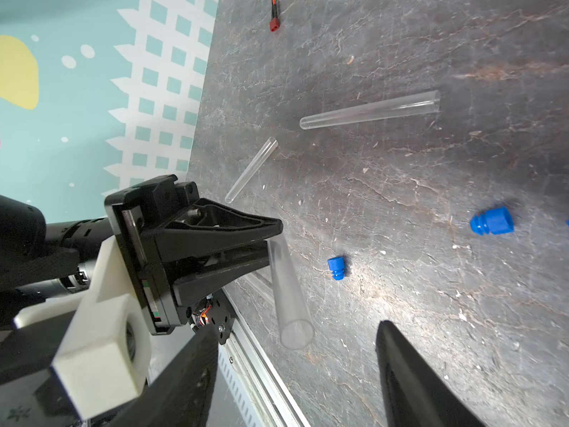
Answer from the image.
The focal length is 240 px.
Q: Give me the depth of the surface at (x=396, y=94). I need it in millimeters. Roughly is fine.
A: 212mm
Q: Give me the depth of the surface at (x=123, y=118). I need it in millimeters. Roughly is fine.
A: 548mm
Q: Quick one: depth of the surface at (x=360, y=263), in millimeters? Roughly is fine.
A: 238mm
Q: Depth to the surface at (x=544, y=35), please. I need it in millimeters. Roughly is fine.
A: 141mm
Q: Does the gap between the lens and the surface at (x=447, y=138) exceed 400mm? (yes/no)
A: no
Q: Depth estimate for the surface at (x=480, y=145), please. I need it in millimeters. Roughly is fine.
A: 166mm
Q: Can you tell how far the surface at (x=510, y=53) is from the camera, in millimeters? Roughly is fine.
A: 153mm
